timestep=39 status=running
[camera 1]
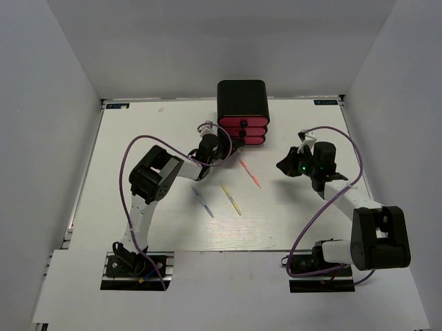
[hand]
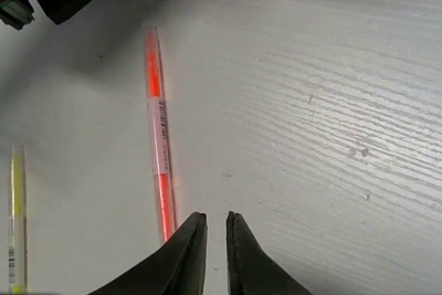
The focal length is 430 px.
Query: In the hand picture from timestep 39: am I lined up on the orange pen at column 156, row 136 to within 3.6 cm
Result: No.
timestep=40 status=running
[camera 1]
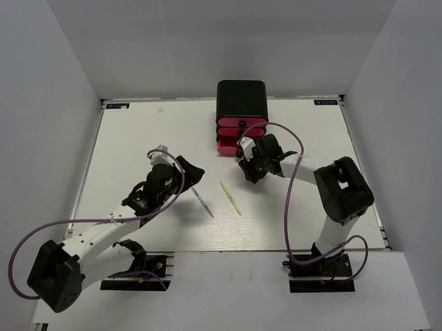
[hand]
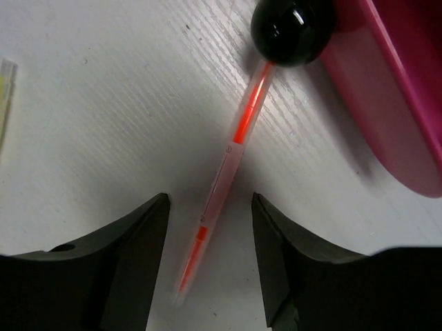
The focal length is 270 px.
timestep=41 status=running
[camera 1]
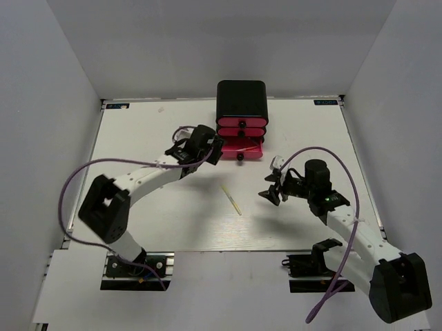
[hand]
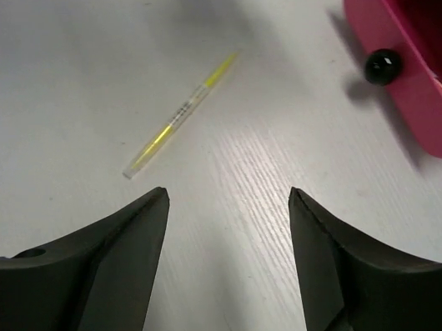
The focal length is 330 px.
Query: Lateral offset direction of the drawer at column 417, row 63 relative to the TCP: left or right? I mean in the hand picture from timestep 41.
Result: The drawer at column 417, row 63? right.
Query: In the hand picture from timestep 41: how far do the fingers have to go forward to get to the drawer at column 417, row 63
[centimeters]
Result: Looks like 13.8 cm.
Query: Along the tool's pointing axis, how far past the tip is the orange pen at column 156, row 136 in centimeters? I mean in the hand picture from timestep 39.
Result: Looks like 10.4 cm.
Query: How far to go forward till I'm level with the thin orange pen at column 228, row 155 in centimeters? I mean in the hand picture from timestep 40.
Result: About 1.3 cm.
